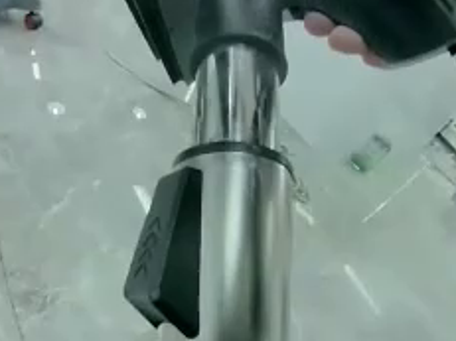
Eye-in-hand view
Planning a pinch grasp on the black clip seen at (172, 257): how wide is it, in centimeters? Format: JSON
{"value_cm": 2.1}
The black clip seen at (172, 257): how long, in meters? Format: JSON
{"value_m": 0.049}
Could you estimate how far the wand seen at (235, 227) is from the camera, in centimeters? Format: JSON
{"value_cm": 9.5}
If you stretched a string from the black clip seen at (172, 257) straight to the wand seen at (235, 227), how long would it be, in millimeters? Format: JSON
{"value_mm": 22}
